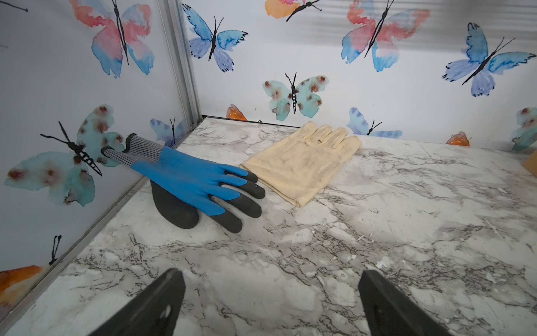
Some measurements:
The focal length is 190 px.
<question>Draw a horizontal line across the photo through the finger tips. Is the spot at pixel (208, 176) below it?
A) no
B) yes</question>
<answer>A</answer>
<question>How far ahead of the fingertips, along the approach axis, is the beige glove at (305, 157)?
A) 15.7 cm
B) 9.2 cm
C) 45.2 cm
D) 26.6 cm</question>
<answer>D</answer>
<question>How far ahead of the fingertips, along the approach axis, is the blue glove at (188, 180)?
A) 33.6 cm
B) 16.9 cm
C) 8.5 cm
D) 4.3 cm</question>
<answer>B</answer>
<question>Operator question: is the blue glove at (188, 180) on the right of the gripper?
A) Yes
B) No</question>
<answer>B</answer>
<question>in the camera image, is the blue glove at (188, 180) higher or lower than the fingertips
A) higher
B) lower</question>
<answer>A</answer>
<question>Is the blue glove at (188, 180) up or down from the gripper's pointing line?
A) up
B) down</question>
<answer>B</answer>
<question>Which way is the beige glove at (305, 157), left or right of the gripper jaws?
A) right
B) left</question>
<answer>A</answer>
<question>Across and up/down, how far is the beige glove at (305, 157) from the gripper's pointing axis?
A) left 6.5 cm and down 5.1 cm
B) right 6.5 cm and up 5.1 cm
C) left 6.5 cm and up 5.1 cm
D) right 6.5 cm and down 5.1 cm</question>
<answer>D</answer>
